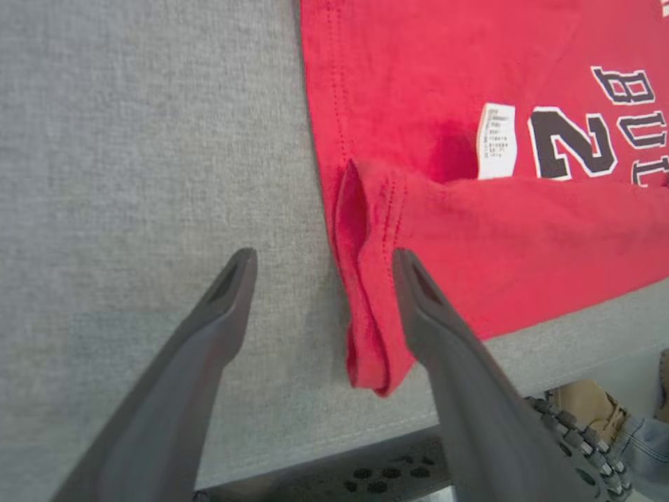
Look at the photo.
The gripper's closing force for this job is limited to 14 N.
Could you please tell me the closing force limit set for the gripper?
14 N
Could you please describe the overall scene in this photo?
A red jersey with black and white lettering lies partly folded on a grey, fabric-like surface, with two dark gripper fingers reaching in from the bottom. Near the lower right corner, beyond the edge of the surface, there are some dark mechanical-looking parts and what looks like a person's shoe and clothing.
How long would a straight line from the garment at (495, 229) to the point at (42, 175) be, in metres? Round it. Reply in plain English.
The actual distance between the garment at (495, 229) and the point at (42, 175) is close to 0.18 m.
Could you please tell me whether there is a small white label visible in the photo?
Yes, there is.
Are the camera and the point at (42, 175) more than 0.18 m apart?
no
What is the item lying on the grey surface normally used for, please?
Wearing as clothing
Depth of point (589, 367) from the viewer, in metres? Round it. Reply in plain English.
Point (589, 367) has a depth from the camera of 0.24 m.
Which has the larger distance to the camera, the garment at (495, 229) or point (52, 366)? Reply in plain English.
In terms of distance to the camera, between the garment at (495, 229) and point (52, 366) the larger belongs to the garment at (495, 229).
